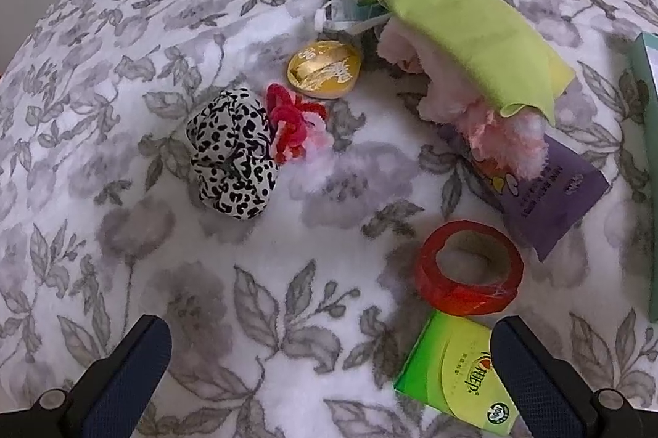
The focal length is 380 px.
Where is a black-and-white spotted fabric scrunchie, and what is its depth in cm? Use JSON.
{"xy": [232, 162], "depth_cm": 21.6}
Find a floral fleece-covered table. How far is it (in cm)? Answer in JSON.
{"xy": [219, 318], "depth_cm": 21.4}
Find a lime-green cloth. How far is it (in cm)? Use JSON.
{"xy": [466, 19], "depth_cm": 15.4}
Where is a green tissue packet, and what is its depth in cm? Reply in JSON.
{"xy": [457, 382], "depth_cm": 15.8}
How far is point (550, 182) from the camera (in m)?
0.17
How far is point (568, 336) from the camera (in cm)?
17.6
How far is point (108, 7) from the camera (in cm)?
38.4
